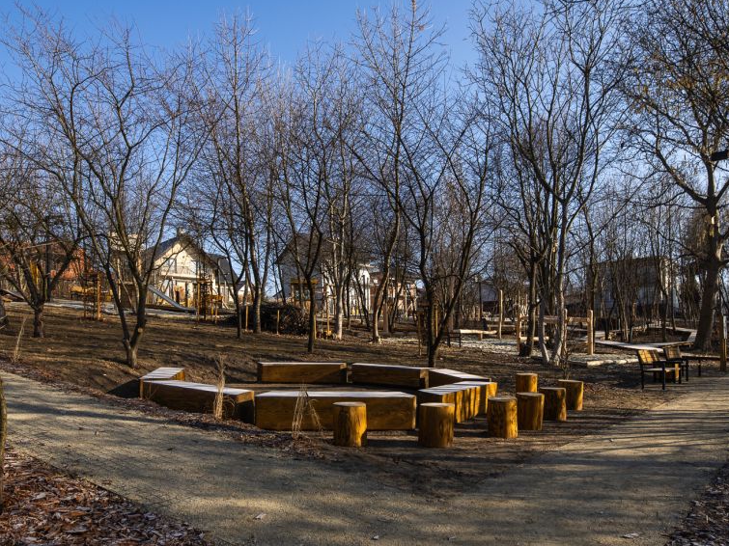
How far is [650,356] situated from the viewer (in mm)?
16063

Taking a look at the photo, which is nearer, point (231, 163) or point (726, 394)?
point (726, 394)

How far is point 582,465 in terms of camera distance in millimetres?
6571

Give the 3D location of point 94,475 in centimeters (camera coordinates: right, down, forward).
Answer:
(-226, 169, 536)

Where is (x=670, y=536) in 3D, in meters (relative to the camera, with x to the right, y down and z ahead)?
(2.19, 1.89, 4.39)

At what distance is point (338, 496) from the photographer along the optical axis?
5.31m

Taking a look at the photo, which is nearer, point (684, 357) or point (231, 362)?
point (231, 362)

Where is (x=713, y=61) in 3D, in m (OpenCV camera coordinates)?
(4.03, -2.45, 7.15)

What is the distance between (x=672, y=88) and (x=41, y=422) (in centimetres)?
812

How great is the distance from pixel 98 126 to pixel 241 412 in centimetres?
590

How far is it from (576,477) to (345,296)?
22.5 metres

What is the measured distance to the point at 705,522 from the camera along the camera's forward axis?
465cm

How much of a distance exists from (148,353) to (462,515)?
9742 millimetres

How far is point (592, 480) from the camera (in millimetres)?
5940

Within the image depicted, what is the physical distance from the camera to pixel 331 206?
74.5 feet

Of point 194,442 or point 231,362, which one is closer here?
point 194,442

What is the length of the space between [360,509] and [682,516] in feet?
8.29

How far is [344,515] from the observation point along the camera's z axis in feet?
15.9

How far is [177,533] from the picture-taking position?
14.1 feet

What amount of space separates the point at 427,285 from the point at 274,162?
7829 millimetres

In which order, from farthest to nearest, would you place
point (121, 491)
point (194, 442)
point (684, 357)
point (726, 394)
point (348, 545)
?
1. point (684, 357)
2. point (726, 394)
3. point (194, 442)
4. point (121, 491)
5. point (348, 545)

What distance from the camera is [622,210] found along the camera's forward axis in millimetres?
29781

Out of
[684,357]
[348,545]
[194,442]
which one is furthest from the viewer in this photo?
[684,357]
